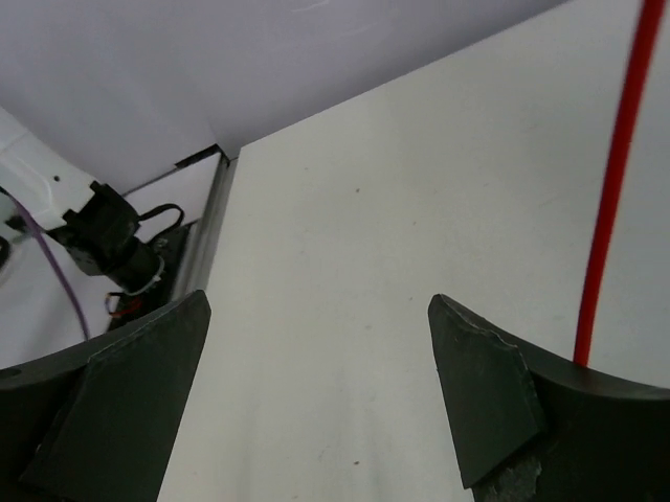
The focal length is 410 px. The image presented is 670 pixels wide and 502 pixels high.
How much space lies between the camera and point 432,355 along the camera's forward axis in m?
0.321

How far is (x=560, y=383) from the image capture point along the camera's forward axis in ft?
0.228

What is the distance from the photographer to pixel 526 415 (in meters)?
0.076

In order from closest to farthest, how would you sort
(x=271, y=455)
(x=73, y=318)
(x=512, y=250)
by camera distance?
(x=271, y=455) < (x=512, y=250) < (x=73, y=318)

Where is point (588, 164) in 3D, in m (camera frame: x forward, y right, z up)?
(0.375, 0.234, 0.086)

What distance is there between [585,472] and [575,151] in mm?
407

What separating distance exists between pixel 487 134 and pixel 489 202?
113mm

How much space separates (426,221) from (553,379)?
35.4 centimetres

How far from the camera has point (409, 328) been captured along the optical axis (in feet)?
1.131

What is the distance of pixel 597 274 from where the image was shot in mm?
297

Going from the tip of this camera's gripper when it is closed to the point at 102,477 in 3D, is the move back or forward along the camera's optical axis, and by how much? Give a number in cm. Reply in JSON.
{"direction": "back", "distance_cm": 6.7}

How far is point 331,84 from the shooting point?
0.695m

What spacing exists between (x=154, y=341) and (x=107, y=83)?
0.729 metres

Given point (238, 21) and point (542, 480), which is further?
point (238, 21)

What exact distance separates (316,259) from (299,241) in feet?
0.155

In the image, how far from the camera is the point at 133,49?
2.098 feet

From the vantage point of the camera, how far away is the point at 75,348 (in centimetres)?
9.2

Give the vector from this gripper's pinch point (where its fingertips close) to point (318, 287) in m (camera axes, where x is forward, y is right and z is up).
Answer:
(0.274, -0.011, -0.014)

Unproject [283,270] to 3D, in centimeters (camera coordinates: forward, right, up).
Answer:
(46.7, -5.9, -1.5)

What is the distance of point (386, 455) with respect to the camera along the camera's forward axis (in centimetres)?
28.7

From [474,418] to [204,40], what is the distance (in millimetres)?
696

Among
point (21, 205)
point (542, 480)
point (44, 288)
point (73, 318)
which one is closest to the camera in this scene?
point (542, 480)

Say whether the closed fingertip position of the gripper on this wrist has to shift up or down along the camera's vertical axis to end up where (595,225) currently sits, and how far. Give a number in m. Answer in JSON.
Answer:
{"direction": "up", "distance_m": 0.043}

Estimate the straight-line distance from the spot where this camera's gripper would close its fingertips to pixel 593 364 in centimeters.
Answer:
21.8

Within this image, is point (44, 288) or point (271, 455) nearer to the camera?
point (271, 455)

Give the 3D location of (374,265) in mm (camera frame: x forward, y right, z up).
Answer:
(411, 39, -8)

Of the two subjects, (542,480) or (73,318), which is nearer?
(542,480)
